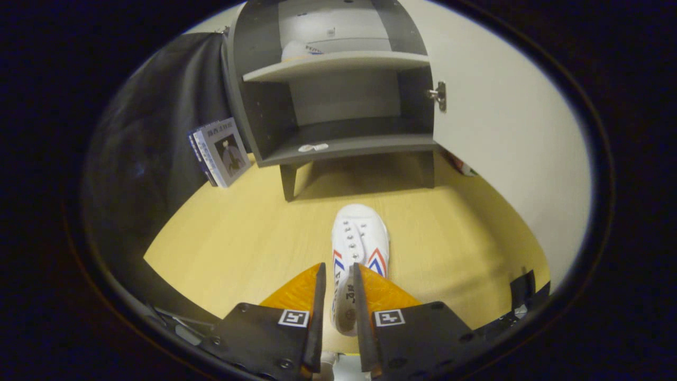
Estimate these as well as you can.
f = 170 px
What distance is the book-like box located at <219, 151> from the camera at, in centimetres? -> 44.4
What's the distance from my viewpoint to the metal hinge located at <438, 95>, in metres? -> 0.204
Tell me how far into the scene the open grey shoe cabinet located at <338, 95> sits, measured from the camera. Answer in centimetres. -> 46.2
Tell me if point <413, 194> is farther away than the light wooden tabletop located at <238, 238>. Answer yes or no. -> Yes.
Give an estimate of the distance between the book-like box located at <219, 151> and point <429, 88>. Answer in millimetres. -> 613
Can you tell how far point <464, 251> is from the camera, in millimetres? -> 228
